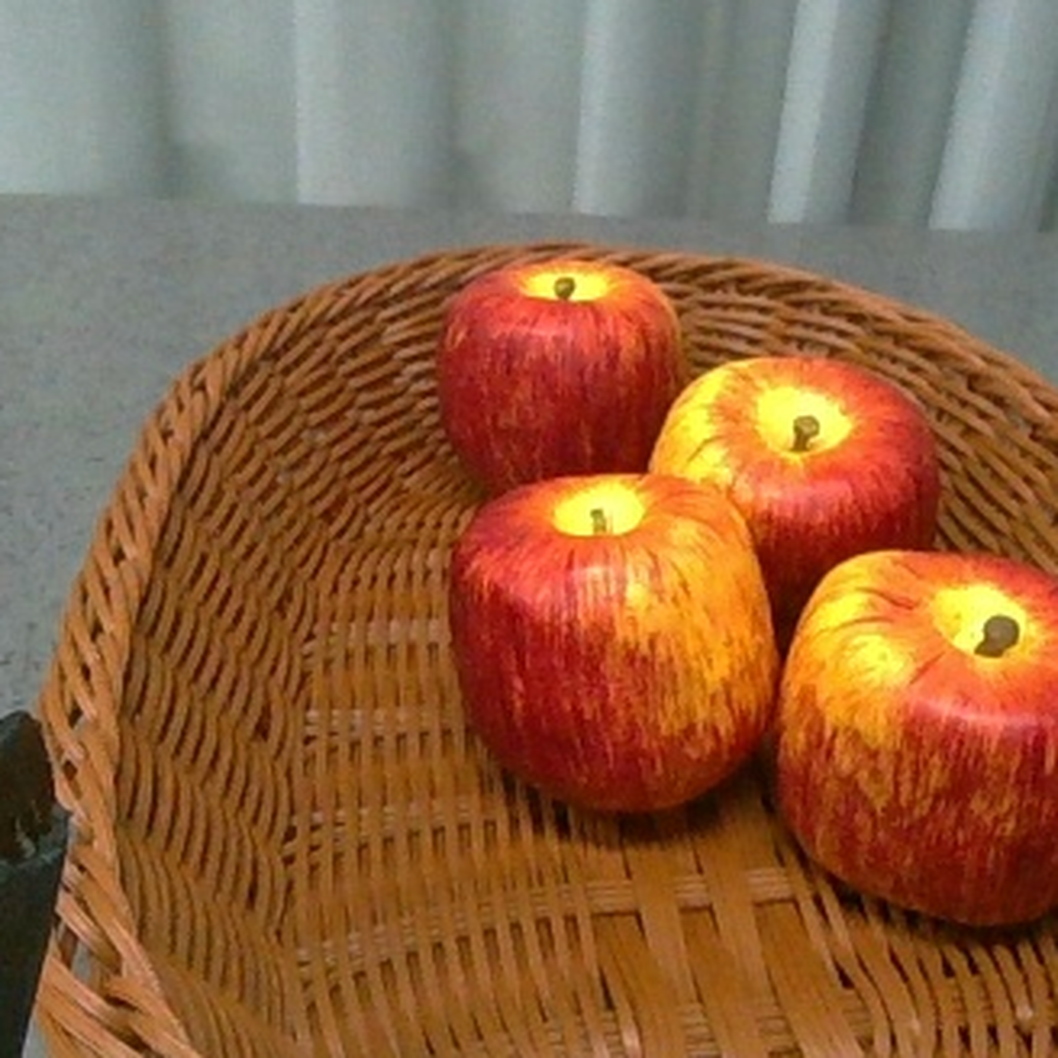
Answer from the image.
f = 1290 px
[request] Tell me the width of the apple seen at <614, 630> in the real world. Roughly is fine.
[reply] roughly 7 cm
